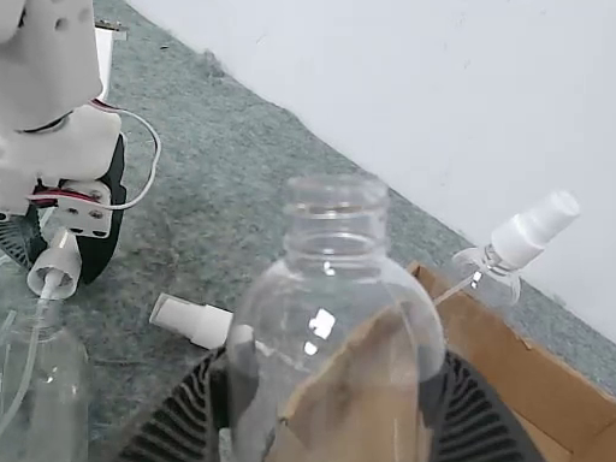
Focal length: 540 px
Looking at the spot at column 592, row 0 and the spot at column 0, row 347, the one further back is the spot at column 592, row 0.
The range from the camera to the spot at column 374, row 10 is 17.8 in.
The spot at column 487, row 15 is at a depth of 15.9 in.
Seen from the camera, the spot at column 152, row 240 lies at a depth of 13.7 in.
